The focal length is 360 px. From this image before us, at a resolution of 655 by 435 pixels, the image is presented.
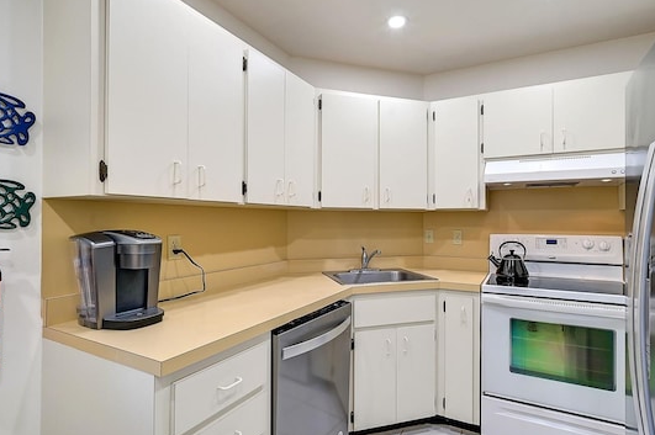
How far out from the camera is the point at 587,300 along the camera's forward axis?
1813mm

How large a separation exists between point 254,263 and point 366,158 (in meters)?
1.03

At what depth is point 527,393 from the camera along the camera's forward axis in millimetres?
1935

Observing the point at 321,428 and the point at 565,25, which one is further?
the point at 565,25

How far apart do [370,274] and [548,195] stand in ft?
4.53

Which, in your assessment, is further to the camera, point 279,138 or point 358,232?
point 358,232

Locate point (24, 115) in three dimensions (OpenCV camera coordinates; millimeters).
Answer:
(-1073, -363, 1317)

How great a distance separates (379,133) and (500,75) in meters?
1.07

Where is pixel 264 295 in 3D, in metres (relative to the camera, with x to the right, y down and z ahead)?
(-0.32, 0.40, 1.88)

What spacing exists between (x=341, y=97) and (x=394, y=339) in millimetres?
1588

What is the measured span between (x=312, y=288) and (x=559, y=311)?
1.33m

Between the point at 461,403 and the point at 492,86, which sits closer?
the point at 461,403

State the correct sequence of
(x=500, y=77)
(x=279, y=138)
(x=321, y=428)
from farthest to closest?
(x=500, y=77) > (x=279, y=138) > (x=321, y=428)

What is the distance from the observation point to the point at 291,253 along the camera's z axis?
2.67 m

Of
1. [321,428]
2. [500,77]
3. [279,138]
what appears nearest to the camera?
[321,428]

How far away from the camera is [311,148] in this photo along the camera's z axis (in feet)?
7.46

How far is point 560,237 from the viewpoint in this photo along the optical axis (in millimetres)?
2365

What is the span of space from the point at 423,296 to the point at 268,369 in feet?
3.77

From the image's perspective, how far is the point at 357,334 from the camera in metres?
2.07

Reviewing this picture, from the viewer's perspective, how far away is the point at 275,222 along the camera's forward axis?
256 centimetres

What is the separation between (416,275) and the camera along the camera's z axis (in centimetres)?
248

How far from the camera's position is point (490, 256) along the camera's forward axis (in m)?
2.47

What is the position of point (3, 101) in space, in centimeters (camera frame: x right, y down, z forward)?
(-109, -39, 126)
